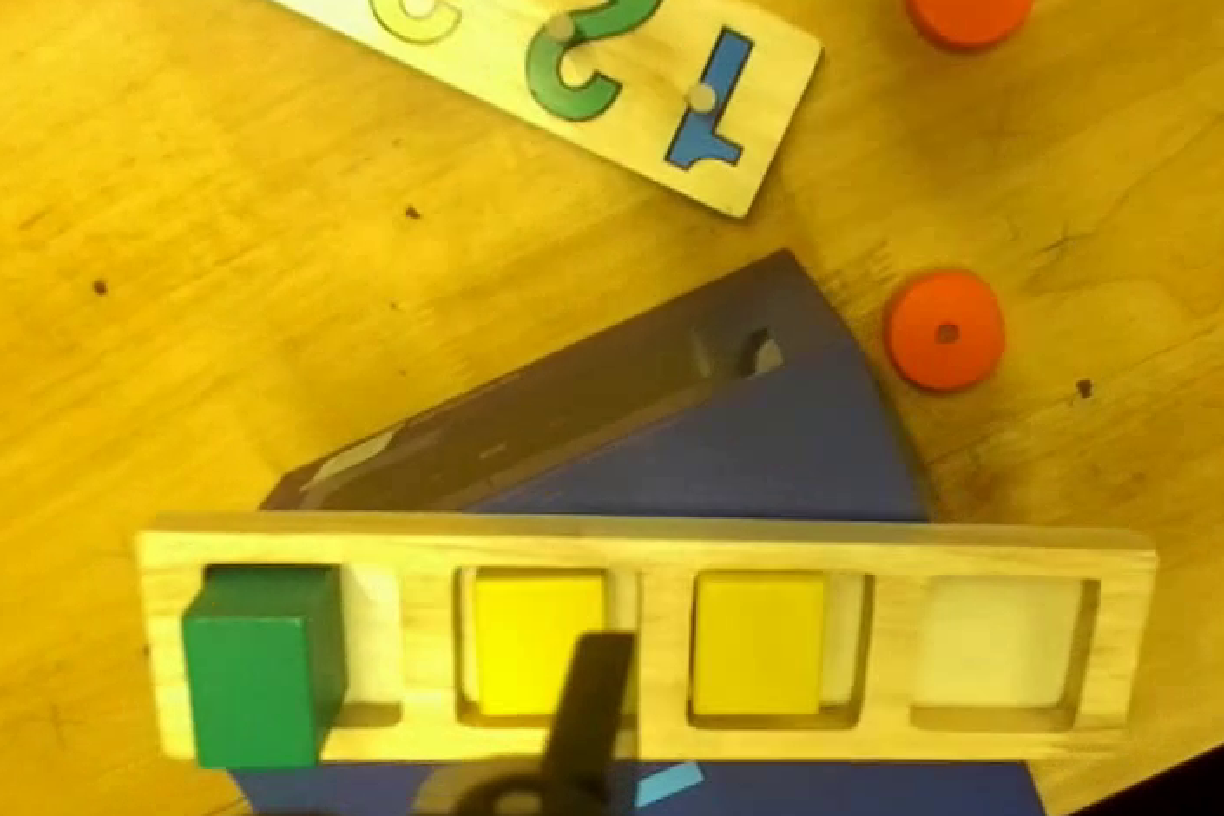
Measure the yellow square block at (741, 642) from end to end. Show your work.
True span ≈ 2.9 cm
Edge pixels: (695, 641), (823, 646)
Span in pixels = √((823 - 695)² + (646 - 641)²) = 128 px
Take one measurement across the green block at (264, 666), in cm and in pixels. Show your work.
True span ≈ 4.0 cm
Edge pixels: (261, 566), (268, 766)
Span in pixels = √((268 - 261)² + (766 - 566)²) = 200 px
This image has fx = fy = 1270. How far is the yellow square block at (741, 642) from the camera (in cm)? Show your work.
Depth = focal length · true span / span in pixels = 1270 · 2.9 / 128 = 28.8 cm
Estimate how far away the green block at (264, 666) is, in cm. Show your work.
Depth = focal length · true span / span in pixels = 1270 · 4.0 / 200 = 25.4 cm
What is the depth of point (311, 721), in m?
0.254
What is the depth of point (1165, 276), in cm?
39.5
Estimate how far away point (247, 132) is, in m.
0.356
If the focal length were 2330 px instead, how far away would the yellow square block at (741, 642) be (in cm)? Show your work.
Depth = focal length · true span / span in pixels = 2330 · 2.9 / 128 = 52.8 cm
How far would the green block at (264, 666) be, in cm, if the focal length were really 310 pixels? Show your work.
Depth = focal length · true span / span in pixels = 310 · 4.0 / 200 = 6.2 cm
